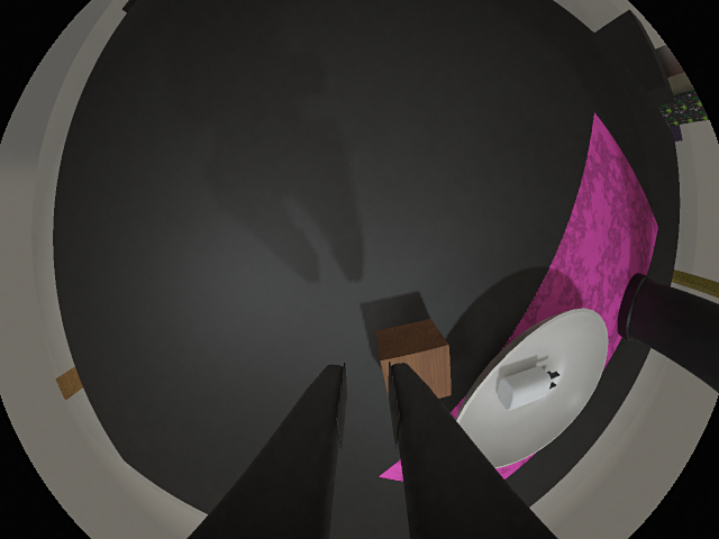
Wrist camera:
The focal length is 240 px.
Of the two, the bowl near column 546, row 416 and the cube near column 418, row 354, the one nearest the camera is the cube.
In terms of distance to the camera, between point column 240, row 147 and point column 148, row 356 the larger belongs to point column 148, row 356.
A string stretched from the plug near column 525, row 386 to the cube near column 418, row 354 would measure 117 millimetres.
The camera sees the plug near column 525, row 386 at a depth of 146 millimetres.
